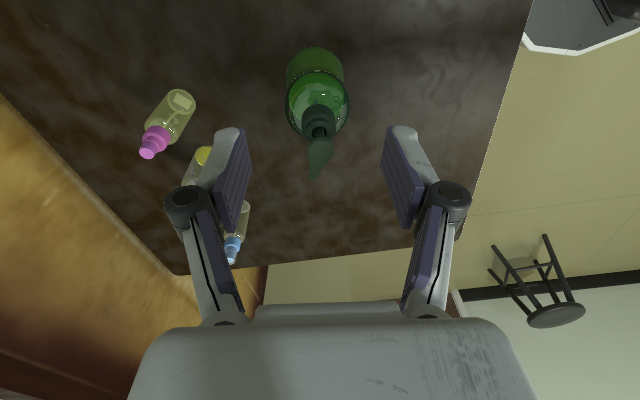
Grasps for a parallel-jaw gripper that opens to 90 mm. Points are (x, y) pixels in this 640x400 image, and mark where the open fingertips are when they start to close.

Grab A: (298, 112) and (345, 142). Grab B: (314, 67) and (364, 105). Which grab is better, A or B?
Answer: A

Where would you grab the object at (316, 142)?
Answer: [[292, 134], [335, 150]]

